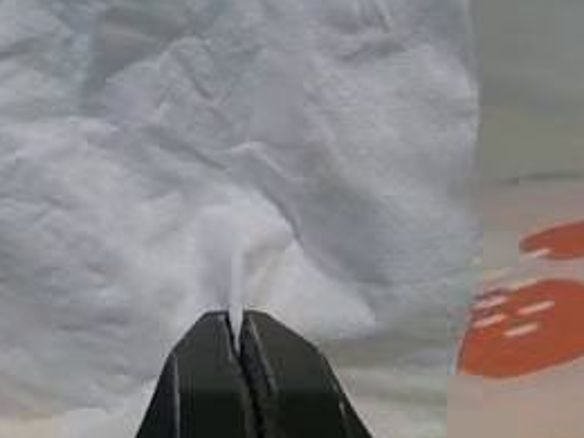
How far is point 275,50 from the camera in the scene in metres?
0.119

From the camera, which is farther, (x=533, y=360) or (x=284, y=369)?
(x=533, y=360)

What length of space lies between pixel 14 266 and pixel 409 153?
5.6 centimetres

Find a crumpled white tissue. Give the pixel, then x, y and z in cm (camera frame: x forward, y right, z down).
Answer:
(160, 167), at (12.8, -1.8, -0.7)

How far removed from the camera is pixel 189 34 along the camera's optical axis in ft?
0.398

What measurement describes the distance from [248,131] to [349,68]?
0.054 feet

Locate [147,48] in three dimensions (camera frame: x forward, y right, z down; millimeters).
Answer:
(123, -19, -23)

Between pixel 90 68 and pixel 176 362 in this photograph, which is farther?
pixel 90 68

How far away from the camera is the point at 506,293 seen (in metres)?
0.495

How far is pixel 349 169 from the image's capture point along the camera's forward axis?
0.399ft

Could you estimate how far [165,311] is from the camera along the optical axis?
128 millimetres

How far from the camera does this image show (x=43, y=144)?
12.4cm

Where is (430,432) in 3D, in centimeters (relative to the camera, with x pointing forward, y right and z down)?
(13.6, 1.9, 3.0)

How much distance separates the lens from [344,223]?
0.124 meters

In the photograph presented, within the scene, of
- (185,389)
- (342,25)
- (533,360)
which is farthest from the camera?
(533,360)

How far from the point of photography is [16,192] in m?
0.123
